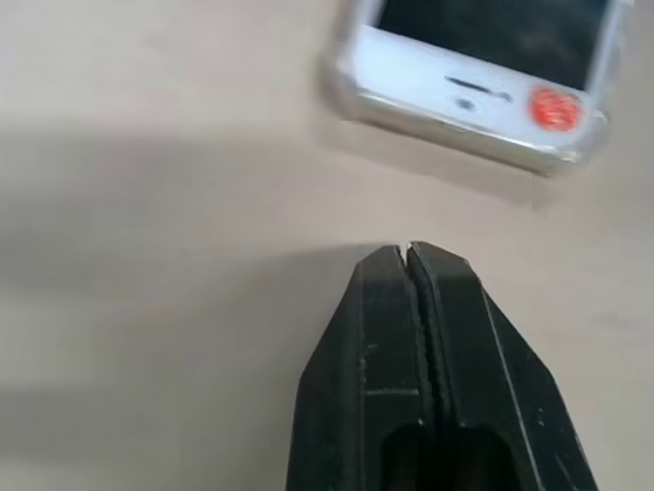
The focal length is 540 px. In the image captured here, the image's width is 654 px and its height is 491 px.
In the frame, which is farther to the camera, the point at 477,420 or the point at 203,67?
the point at 203,67

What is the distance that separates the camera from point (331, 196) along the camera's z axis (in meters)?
0.109

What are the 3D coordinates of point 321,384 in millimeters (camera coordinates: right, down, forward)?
(-1, 17, 65)

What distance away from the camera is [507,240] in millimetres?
107

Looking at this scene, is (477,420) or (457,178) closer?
(477,420)

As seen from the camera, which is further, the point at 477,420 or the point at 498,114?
the point at 498,114

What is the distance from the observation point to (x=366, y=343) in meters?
0.067

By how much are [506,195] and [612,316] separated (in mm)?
31

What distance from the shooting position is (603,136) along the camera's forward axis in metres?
0.111

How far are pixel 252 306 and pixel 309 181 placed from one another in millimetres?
27

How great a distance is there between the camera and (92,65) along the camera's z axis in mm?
116

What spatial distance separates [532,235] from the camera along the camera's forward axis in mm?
107

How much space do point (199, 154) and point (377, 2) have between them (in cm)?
5.1

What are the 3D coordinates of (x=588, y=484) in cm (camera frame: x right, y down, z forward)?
(2.6, 2.4, 5.3)

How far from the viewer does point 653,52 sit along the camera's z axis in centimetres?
11.5

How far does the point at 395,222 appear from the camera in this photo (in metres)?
0.108

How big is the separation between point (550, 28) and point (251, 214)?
3.03 inches

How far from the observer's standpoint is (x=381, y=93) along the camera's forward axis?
0.112m

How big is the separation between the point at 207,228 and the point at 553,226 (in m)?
0.069

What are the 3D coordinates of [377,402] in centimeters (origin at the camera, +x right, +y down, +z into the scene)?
(0.6, 1.7, 6.0)

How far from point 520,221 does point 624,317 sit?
0.027 metres
